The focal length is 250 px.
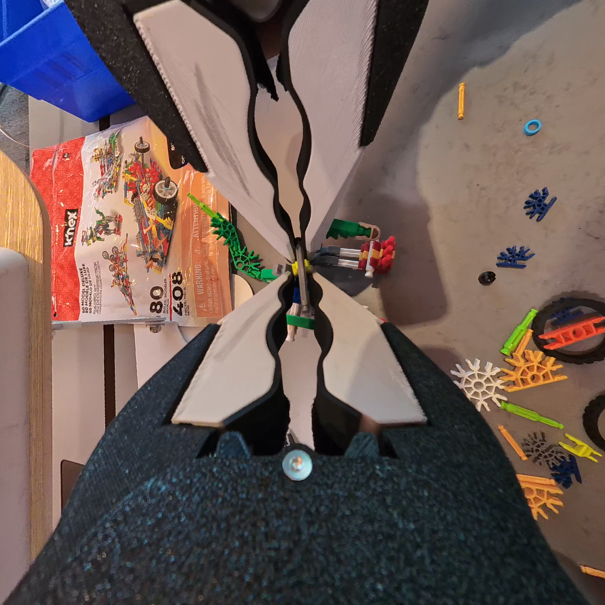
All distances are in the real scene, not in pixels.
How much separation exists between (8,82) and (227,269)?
308mm

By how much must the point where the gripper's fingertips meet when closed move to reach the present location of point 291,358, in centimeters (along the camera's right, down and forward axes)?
(-1.1, 7.0, 9.4)

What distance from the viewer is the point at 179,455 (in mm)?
56

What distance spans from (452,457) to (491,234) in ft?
0.636

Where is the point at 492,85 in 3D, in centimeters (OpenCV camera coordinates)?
(14.3, -16.3, 19.1)

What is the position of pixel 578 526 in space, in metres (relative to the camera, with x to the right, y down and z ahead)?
(0.189, 0.154, 0.174)

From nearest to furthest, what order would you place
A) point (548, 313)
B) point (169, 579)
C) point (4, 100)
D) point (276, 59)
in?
point (169, 579) < point (548, 313) < point (276, 59) < point (4, 100)

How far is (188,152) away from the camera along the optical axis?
8.9cm

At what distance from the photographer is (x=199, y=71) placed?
0.073 m

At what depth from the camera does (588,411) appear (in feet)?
0.558

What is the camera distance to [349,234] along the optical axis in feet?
0.534

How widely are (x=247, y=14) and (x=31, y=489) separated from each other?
21.7 centimetres

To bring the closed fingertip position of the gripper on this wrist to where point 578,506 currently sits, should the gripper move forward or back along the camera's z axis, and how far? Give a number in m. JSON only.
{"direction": "forward", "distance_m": 0.022}

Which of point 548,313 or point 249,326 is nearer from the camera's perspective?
point 249,326

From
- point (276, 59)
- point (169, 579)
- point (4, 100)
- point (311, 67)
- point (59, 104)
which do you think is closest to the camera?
point (169, 579)

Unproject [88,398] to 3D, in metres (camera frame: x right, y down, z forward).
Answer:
(-0.290, 0.129, 0.343)

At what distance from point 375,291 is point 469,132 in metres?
0.140

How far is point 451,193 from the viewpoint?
0.657ft

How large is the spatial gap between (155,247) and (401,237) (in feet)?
0.880

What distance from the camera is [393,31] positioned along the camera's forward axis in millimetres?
70

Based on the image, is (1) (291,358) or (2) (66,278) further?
(2) (66,278)

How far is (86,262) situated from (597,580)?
22.08 inches

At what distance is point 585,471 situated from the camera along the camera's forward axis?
0.173 metres

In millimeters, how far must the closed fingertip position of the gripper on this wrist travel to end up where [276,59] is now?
236

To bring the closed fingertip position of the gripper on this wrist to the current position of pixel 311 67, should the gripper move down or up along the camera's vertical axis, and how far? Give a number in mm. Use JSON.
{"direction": "up", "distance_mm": 53}

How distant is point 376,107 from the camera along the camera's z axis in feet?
0.273
